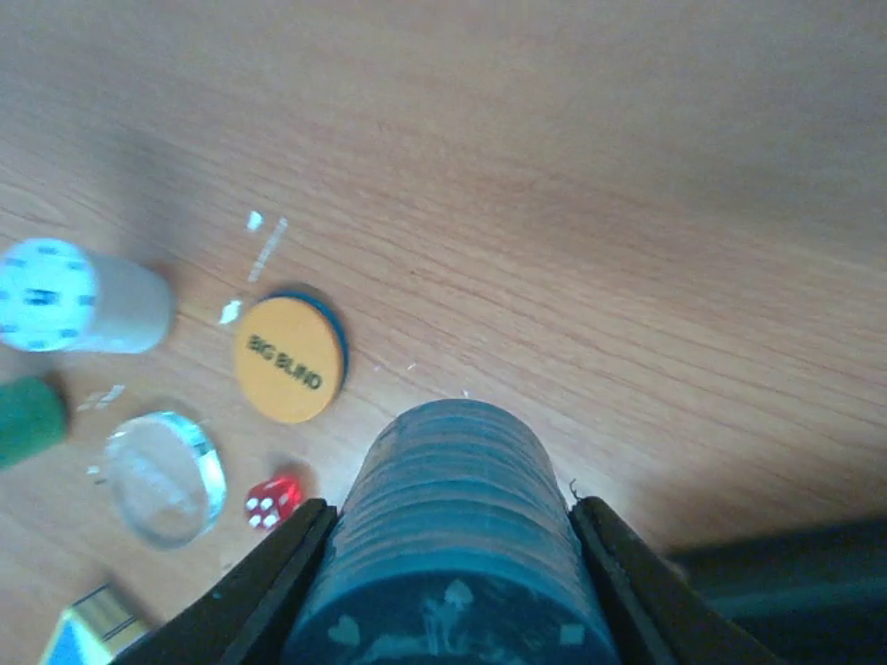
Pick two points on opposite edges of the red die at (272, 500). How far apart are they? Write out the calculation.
Actual size ~ 2.3 cm
Endpoints: (248, 519), (298, 482)
Size in pixels = sqrt((298 - 248)**2 + (519 - 482)**2) = 62 px
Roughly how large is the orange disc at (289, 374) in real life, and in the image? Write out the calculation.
Actual size ~ 4.9 cm
Endpoints: (289, 297), (289, 423)
Size in pixels = 423 - 297 = 126 px
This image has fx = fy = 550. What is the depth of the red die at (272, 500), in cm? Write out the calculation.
Distance from the camera = focal length * actual size / size in pixels = 550 * 2.3 / 62 = 20.4 cm
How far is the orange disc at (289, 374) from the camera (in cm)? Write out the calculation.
Distance from the camera = focal length * actual size / size in pixels = 550 * 4.9 / 126 = 21.4 cm
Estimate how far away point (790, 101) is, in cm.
14.8
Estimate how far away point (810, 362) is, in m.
0.154
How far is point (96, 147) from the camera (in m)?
0.239
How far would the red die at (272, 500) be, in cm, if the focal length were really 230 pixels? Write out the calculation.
Distance from the camera = focal length * actual size / size in pixels = 230 * 2.3 / 62 = 8.5 cm
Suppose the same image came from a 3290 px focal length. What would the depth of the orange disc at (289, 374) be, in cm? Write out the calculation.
Distance from the camera = focal length * actual size / size in pixels = 3290 * 4.9 / 126 = 127.9 cm
